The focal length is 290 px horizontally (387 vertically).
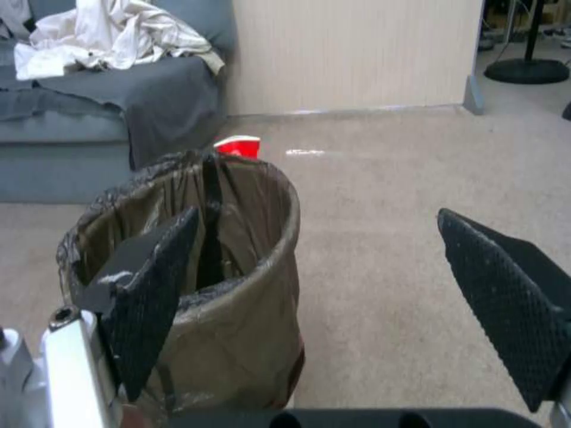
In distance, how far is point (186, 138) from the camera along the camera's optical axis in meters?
1.06

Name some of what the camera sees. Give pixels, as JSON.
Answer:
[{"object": "trash can", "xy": [238, 285]}]

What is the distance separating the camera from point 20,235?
860 mm

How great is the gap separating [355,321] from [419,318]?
11.3 cm

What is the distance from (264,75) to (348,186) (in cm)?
76.5

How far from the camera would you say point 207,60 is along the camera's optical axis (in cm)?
117.8

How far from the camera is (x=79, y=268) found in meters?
0.28

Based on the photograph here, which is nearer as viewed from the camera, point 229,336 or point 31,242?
point 229,336

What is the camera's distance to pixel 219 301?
0.786 feet

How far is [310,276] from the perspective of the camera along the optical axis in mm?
626

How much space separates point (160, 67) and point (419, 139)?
3.144 feet

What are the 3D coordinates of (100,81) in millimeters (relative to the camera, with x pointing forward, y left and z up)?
(861, 540, 309)

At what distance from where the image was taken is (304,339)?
0.51 m

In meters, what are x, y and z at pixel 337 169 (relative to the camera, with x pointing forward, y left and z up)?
(0.982, -0.183, 0.126)

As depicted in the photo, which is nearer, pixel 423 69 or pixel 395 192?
pixel 395 192

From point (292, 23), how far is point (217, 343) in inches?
51.95

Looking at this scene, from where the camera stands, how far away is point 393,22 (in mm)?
1278

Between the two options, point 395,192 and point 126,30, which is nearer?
point 395,192
